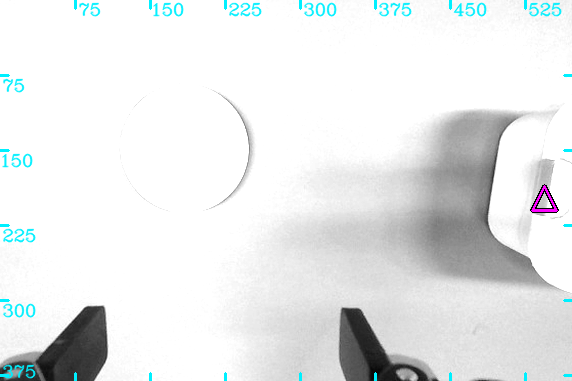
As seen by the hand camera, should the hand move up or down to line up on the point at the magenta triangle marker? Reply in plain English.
Pointing the TCP at the point at the magenta triangle marker means moving it in the image up.
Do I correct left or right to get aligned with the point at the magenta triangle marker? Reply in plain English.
To center on the point at the magenta triangle marker, the arm must translate right.
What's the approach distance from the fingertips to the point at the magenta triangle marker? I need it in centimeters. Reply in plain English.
The axial distance from the jaws to the point at the magenta triangle marker is 27.9 cm.
